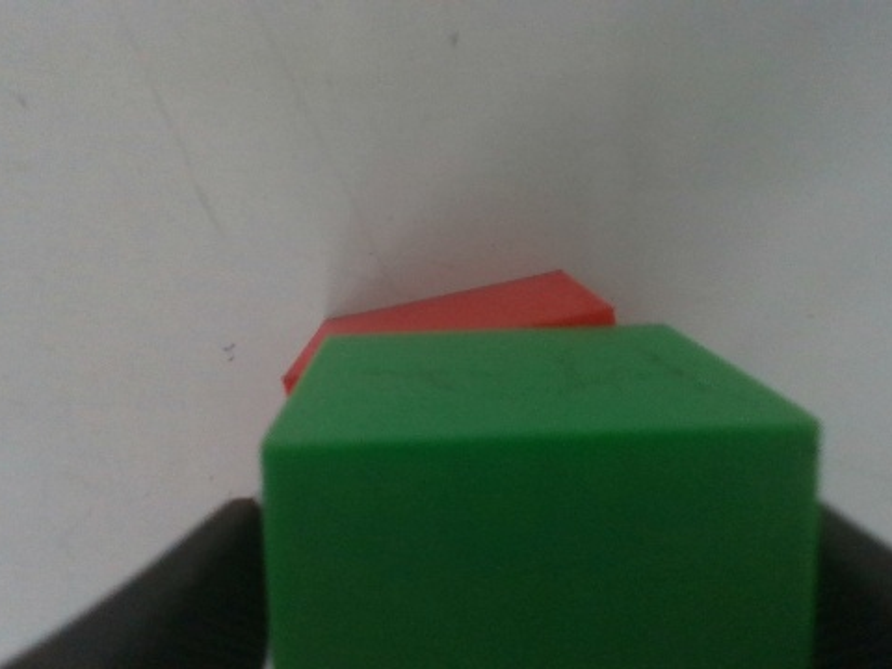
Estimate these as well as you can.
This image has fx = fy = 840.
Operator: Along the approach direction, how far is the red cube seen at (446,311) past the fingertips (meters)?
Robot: About 0.056 meters along the axis.
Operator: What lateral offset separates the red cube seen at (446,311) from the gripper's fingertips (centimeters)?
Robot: About 1.1 centimeters left, I think.
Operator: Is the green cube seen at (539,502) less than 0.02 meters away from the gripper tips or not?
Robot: no
